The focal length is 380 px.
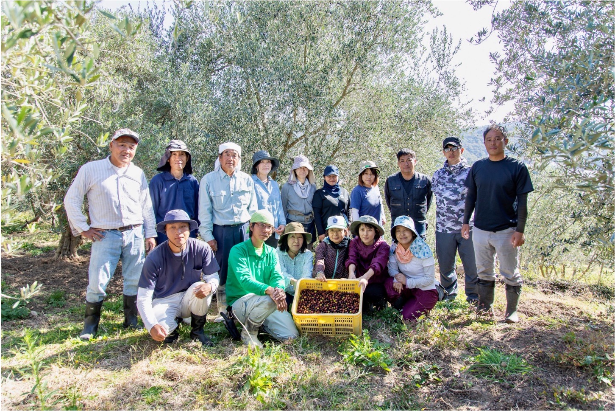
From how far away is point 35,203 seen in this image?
4.20m

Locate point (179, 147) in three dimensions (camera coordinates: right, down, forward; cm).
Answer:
(-161, -72, 481)

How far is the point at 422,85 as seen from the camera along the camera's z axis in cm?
748

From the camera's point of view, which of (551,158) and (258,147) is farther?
(258,147)

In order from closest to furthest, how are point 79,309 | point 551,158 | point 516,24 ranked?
point 551,158, point 516,24, point 79,309

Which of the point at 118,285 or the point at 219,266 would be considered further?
the point at 118,285

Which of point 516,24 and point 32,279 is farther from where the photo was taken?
point 32,279

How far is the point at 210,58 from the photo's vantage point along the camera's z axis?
720cm

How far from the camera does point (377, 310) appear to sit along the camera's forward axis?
16.3 feet

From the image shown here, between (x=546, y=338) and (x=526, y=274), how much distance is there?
4486mm

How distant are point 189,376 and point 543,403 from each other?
292cm

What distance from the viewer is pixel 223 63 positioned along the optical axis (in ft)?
23.9

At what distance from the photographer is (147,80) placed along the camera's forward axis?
7.35 meters

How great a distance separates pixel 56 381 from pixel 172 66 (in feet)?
18.5

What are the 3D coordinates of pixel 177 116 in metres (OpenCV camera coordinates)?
(-2.15, -1.46, 6.33)

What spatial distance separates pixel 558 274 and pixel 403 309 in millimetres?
7150

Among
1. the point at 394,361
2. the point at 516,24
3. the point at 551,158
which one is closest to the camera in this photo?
the point at 551,158

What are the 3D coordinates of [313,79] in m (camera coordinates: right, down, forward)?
(0.10, -2.11, 6.44)

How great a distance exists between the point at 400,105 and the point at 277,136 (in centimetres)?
254

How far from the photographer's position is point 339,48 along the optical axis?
6.71 metres

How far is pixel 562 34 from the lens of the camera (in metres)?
3.90

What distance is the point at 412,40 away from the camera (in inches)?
291

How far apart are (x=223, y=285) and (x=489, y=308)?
3421mm
